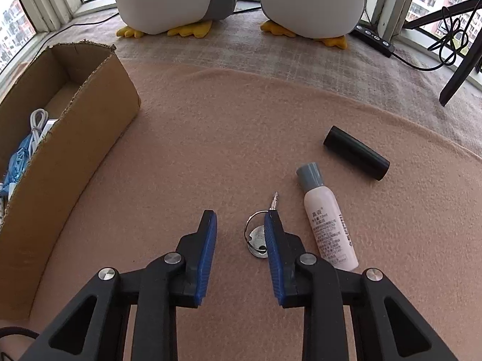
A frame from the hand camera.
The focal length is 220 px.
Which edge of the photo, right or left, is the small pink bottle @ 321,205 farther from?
Left.

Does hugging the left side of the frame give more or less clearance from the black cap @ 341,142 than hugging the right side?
More.

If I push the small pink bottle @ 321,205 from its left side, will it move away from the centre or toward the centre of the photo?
Away from the centre.

